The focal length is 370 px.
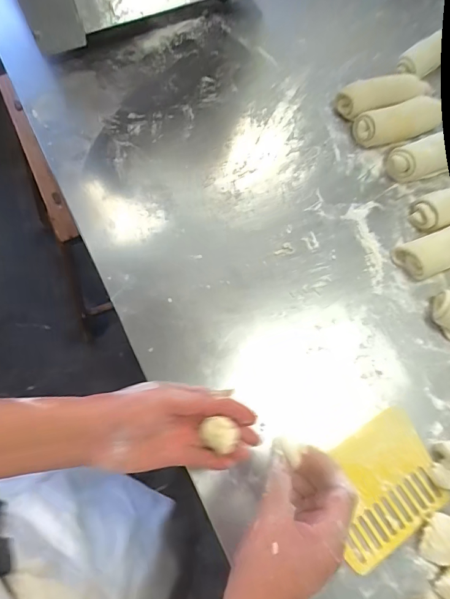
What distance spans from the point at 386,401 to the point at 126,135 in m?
0.562

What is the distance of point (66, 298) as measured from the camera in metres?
1.382

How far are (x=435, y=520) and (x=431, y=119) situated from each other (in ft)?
2.056

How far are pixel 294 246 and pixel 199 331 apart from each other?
19.0 centimetres

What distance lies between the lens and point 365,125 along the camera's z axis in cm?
60.0

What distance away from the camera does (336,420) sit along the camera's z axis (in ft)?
1.530

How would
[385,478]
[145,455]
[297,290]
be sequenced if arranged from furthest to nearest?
[297,290], [385,478], [145,455]

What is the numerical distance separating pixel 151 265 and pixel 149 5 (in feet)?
1.692

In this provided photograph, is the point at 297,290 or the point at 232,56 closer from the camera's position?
the point at 297,290

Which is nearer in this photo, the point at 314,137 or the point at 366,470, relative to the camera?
the point at 366,470

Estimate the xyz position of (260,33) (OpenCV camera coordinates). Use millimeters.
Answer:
(75, -558, 769)

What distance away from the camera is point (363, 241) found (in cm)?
55.6

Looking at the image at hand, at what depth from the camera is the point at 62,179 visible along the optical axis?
558mm

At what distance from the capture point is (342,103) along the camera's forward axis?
0.623 meters

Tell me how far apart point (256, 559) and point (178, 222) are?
1.395ft

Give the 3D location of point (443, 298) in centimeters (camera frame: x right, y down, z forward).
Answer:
(29.5, -0.1, 49.6)

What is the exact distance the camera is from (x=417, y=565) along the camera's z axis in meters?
0.410

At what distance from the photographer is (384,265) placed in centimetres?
54.1

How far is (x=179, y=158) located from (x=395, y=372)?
0.456 m

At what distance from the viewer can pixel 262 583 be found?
27.7cm

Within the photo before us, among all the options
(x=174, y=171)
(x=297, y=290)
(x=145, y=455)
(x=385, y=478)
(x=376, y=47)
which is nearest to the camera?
(x=145, y=455)

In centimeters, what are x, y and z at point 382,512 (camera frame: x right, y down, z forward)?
(18.2, 24.7, 42.4)

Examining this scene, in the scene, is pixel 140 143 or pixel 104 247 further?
pixel 140 143
